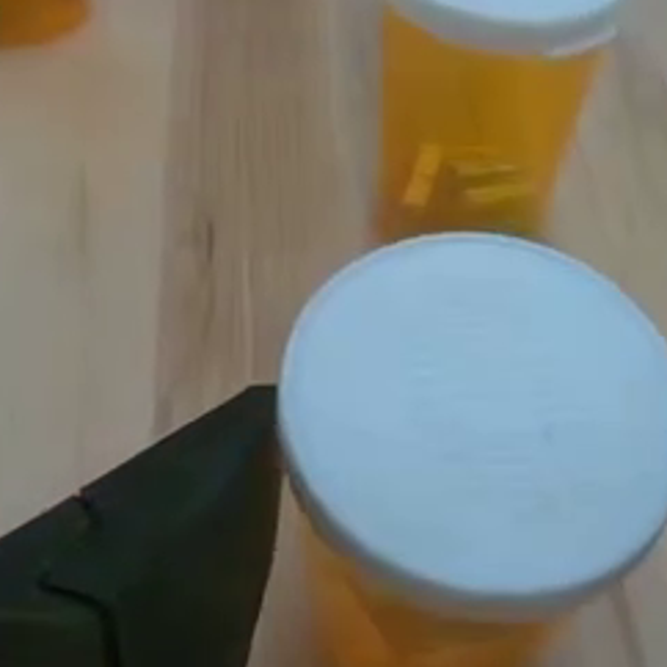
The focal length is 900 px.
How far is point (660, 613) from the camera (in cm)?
14.9
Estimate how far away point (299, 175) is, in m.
0.209
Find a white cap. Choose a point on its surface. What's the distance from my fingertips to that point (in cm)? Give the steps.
Where the fingertips would meet: at (489, 417), depth ≈ 10.9 cm
White cap: at (483, 387), depth ≈ 9.8 cm
Forward = object depth − fingertip depth = 9.8 − 10.9 = -1.1 cm
Right of the fingertips ≈ -0.2 cm
Down from the fingertips ≈ -0.5 cm
Straight-line distance = √(forward² + right² + down²) = √((-1.1)² + (-0.2)² + (-0.5)²) = 1.2 cm
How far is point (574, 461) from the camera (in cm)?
9.3
